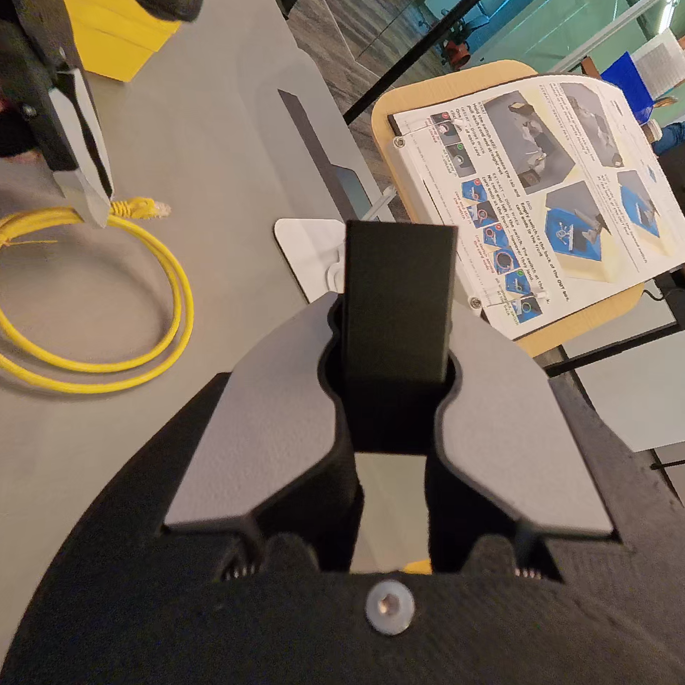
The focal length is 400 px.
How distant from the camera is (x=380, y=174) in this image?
2570mm

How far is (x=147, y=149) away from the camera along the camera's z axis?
41.1 cm

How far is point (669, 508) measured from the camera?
6.0cm

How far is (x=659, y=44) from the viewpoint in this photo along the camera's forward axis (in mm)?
1211

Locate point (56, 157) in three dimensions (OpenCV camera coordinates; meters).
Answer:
(-0.163, -0.109, 0.252)

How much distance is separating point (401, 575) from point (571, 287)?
456 mm

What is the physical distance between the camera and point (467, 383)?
0.286 feet

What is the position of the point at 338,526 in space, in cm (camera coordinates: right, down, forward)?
(0.1, 16.9, 37.9)

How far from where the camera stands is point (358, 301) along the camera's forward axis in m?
0.09

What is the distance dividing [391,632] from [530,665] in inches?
0.62

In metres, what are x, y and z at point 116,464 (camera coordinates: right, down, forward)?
(-0.146, 0.080, 0.289)

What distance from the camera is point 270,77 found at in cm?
64.2

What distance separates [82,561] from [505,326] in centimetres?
40.8

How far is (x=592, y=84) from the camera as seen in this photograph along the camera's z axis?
0.50 metres

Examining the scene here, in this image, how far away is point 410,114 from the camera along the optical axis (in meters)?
0.44

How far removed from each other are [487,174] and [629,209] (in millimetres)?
189

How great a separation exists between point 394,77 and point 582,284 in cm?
174.4
